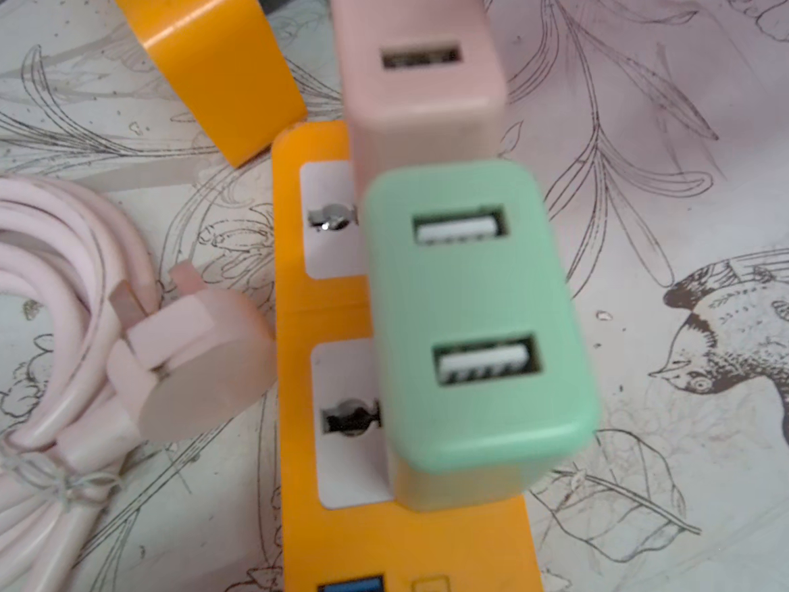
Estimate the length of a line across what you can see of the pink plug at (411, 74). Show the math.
True span: about 2.2 cm
Edges: (341, 84), (501, 63)
Apparent span = sqrt((501 - 341)^2 + (84 - 63)^2) = 161 px
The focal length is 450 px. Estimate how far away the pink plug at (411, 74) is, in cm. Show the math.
Distance from the camera = focal length * true span / apparent span = 450 * 2.2 / 161 = 6.1 cm
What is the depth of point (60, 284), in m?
0.129
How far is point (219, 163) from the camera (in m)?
0.153
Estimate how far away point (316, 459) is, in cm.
8.3
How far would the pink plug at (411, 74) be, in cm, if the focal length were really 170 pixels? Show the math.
Distance from the camera = focal length * true span / apparent span = 170 * 2.2 / 161 = 2.3 cm
